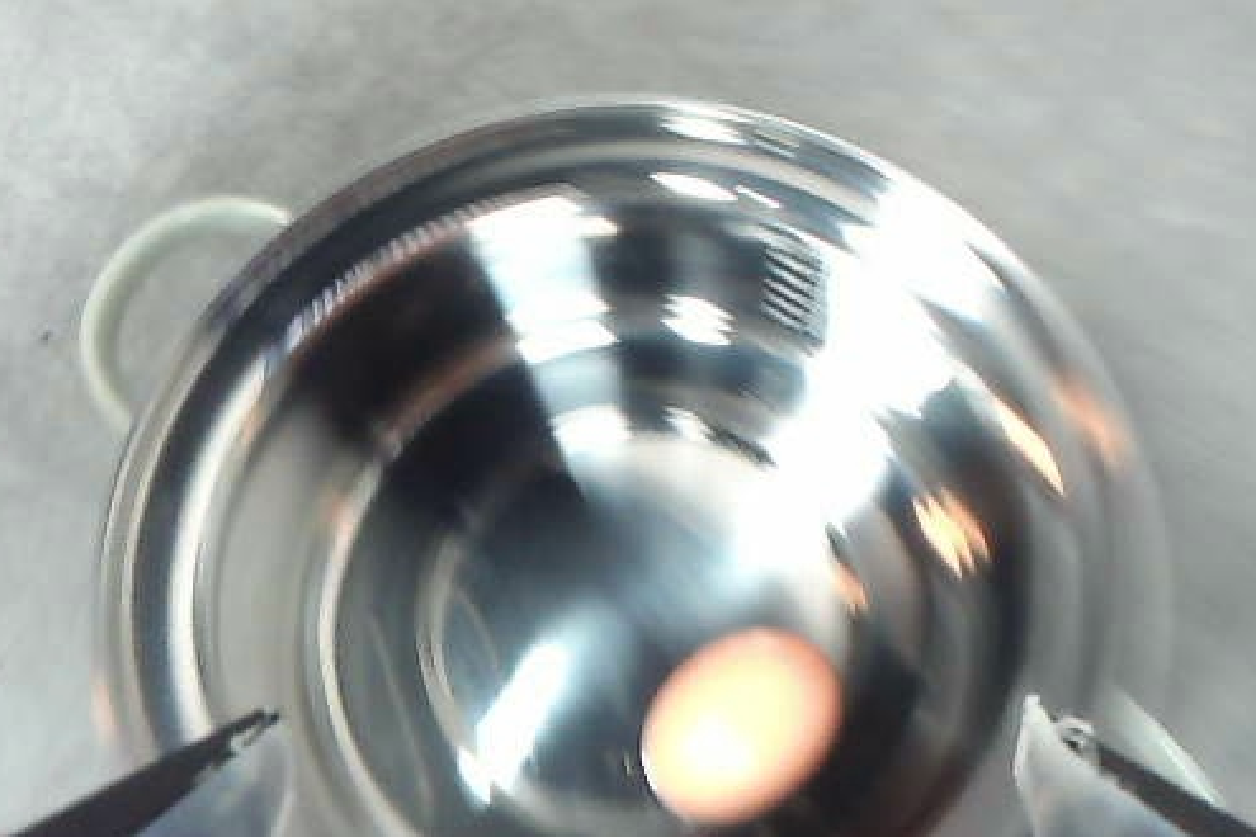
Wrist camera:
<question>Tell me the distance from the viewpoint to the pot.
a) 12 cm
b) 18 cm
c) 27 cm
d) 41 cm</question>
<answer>c</answer>
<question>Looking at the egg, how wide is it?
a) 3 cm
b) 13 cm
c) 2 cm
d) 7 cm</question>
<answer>d</answer>
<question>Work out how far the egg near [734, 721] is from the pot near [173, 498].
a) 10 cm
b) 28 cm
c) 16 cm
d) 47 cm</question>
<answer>c</answer>
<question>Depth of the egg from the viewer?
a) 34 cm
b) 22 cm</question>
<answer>a</answer>
